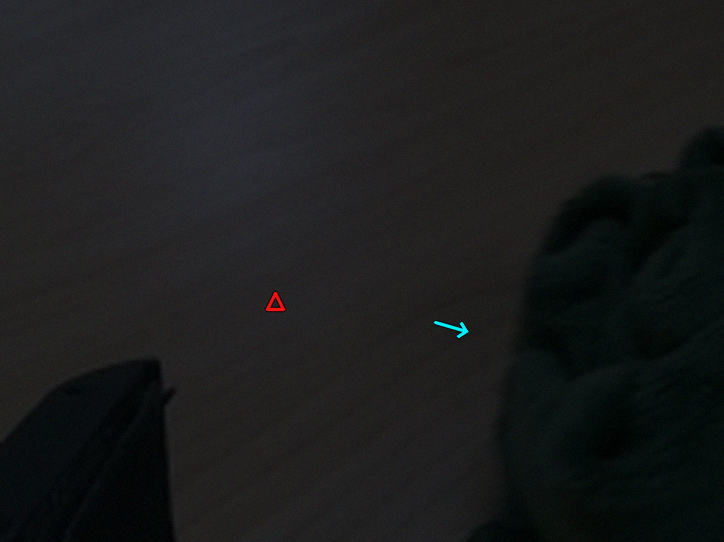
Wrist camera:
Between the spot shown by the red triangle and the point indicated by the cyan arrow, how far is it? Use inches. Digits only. 2.3
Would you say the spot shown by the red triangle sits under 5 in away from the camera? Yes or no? No
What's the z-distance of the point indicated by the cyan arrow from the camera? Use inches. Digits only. 10.8
